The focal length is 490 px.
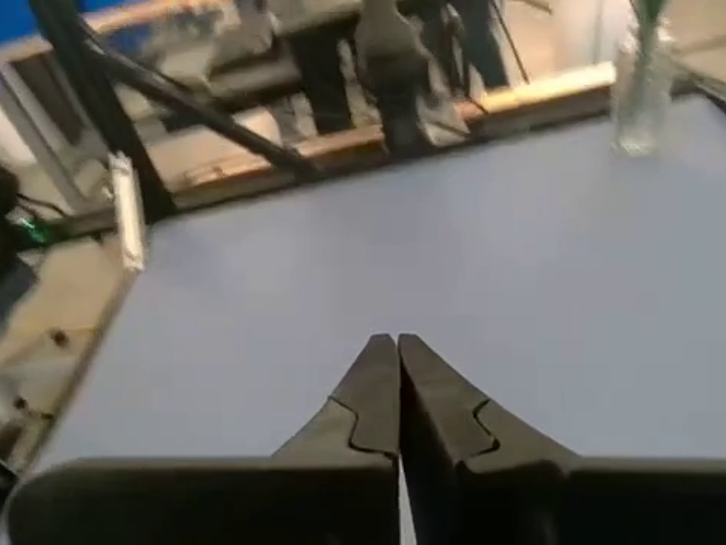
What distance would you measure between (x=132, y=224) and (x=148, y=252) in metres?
0.04

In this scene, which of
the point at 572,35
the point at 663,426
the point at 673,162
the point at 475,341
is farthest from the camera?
the point at 572,35

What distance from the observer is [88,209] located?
763mm

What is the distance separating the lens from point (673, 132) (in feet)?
1.88

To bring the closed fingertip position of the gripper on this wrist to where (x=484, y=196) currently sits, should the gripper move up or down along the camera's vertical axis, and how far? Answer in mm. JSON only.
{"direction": "up", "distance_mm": 106}

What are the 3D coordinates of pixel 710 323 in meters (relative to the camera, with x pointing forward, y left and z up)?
(0.363, -0.255, -0.037)

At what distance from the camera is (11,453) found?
1.240 ft

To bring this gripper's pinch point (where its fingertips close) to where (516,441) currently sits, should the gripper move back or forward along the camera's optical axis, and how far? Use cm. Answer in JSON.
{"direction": "back", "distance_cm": 4.7}

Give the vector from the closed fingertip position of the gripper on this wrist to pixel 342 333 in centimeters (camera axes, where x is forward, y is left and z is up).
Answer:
(33.0, 2.6, -3.6)

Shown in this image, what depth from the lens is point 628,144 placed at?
0.56 meters

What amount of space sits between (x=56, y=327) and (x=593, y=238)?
85.10 inches

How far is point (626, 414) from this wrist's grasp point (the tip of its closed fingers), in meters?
0.28

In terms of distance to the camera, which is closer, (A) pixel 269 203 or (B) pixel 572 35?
(A) pixel 269 203

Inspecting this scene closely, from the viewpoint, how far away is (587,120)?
0.64 metres

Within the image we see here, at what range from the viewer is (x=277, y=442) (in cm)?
36.1

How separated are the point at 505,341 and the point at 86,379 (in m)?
0.39

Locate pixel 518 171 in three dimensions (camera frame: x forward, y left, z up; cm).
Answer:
(58.6, -18.4, 12.0)

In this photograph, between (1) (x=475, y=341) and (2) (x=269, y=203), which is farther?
(2) (x=269, y=203)

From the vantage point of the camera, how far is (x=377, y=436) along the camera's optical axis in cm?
6.3

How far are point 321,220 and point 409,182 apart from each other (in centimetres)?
12.4

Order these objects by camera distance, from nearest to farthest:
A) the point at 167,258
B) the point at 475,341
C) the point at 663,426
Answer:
1. the point at 663,426
2. the point at 475,341
3. the point at 167,258

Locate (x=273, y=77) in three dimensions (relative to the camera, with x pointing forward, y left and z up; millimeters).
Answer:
(953, 177, 381)

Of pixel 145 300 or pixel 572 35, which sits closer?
pixel 145 300

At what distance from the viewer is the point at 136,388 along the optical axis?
0.43 metres

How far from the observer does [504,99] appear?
0.73 m

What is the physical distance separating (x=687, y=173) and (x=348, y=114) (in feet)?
2.20

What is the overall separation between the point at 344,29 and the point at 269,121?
226mm
